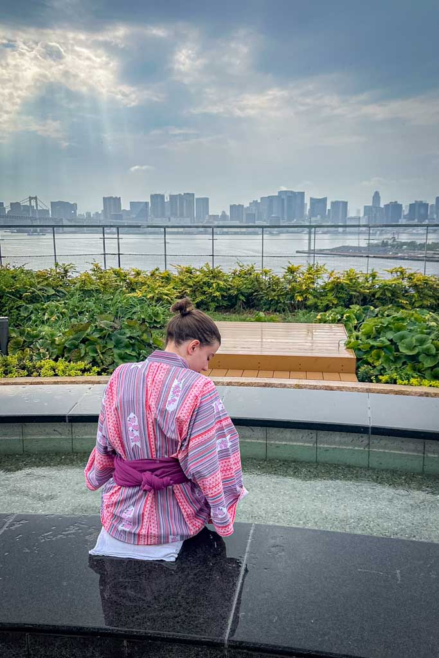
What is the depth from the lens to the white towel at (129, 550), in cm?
190.7
